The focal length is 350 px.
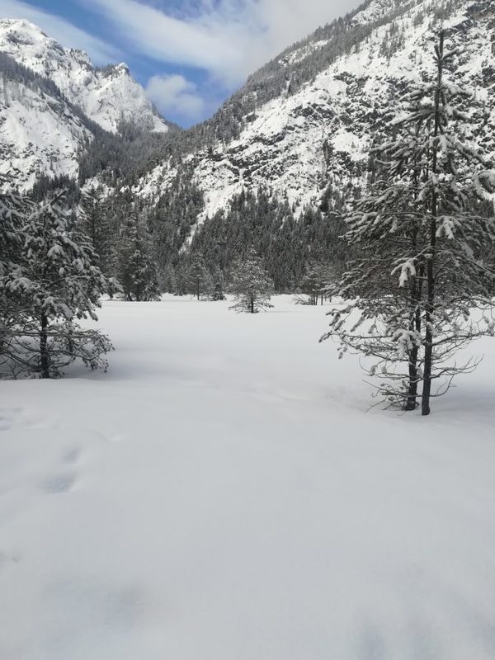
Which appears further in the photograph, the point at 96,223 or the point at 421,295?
the point at 96,223

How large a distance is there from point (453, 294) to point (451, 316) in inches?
23.5

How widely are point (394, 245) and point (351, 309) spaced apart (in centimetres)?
192

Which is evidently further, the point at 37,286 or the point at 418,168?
the point at 37,286

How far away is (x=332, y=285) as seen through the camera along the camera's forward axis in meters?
8.33

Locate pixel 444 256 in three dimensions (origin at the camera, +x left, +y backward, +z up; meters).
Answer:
(-4.30, -7.59, 1.59)

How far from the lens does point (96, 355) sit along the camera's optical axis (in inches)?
456

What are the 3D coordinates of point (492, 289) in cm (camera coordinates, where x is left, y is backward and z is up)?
(-523, -740, 85)

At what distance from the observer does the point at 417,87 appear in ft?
23.5

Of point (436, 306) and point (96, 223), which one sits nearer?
point (436, 306)

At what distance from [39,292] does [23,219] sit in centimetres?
210

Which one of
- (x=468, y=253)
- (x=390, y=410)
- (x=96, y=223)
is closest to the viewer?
(x=468, y=253)

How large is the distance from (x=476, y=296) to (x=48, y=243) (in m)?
10.7

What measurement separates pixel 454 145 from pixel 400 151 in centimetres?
99

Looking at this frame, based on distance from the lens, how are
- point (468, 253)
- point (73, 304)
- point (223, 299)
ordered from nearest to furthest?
point (468, 253) < point (73, 304) < point (223, 299)

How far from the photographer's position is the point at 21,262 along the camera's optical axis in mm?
9961

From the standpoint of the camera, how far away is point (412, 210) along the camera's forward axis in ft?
23.9

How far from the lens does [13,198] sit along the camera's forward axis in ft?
31.4

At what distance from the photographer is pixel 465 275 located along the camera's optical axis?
279 inches

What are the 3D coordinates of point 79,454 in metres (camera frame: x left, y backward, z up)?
(2.00, -4.14, -1.48)

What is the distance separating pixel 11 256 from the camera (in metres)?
9.73

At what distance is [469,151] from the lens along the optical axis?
6777 millimetres

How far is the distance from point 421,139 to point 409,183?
111 centimetres
